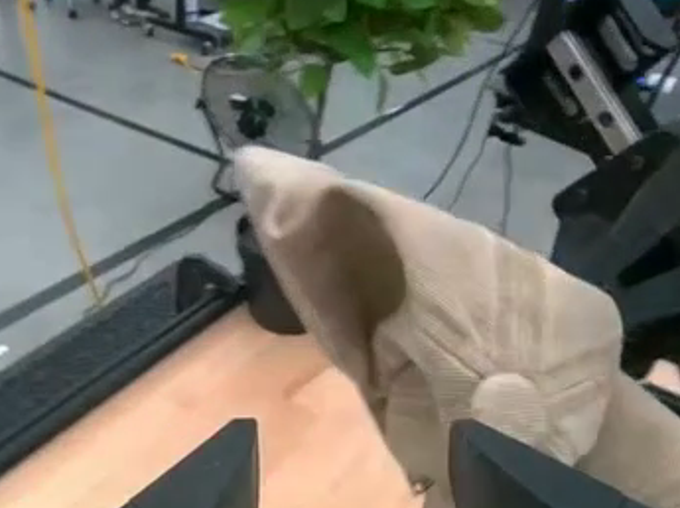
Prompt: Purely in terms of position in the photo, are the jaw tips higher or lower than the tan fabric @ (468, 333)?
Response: The jaw tips are lower in the photo.

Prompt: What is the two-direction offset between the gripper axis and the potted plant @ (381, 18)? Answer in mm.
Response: It's 53 millimeters right and 106 millimeters up in the gripper's frame.

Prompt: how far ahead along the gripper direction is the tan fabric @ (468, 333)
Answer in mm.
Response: Approximately 33 millimeters.

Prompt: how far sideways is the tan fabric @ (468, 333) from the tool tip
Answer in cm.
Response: Best guess: 2.9 centimeters right.

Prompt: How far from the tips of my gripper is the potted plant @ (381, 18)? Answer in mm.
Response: About 401 millimeters from the potted plant @ (381, 18).

